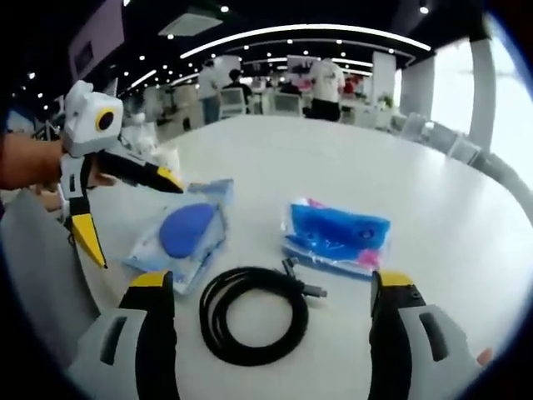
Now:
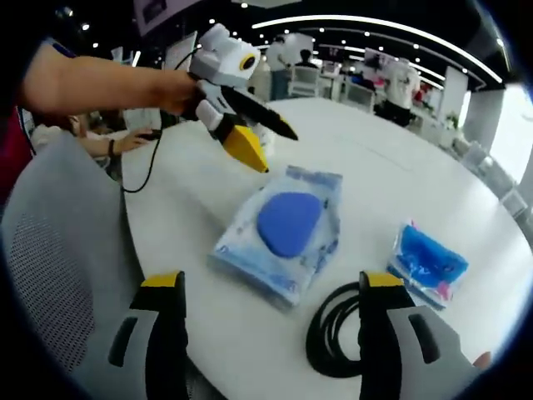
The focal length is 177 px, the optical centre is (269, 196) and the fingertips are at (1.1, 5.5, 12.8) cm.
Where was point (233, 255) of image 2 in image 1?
[140, 262]
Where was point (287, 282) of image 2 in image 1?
[177, 276]
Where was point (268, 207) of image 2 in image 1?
[167, 222]
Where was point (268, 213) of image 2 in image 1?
[167, 227]
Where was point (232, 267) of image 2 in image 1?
[141, 271]
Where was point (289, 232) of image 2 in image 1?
[182, 237]
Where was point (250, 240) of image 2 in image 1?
[153, 249]
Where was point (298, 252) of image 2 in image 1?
[190, 252]
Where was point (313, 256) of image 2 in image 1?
[200, 253]
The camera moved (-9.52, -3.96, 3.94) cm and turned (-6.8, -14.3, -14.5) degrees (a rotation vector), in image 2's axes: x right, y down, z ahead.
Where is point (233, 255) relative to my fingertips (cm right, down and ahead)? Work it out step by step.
In image 1: (140, 262)
Lens distortion: too large to triangulate
Estimated depth ≈ 17.9 cm
Right of the camera ≈ -3.9 cm
Down from the camera ≈ 6.3 cm
Offset = (right, down, depth) − fingertips = (-3.9, 6.3, 17.9) − (1.1, 5.5, 12.8) = (-5.0, 0.8, 5.1) cm
Would closing now pinch that exact spot? no
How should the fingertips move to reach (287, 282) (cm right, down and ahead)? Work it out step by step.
In image 1: (177, 276)
Lens distortion: too large to triangulate
Estimated depth ≈ 16.1 cm
Right of the camera ≈ 1.8 cm
Down from the camera ≈ 8.5 cm
Offset = (right, down, depth) − fingertips = (1.8, 8.5, 16.1) − (1.1, 5.5, 12.8) = (0.7, 3.0, 3.3) cm
Would closing now pinch that exact spot? no
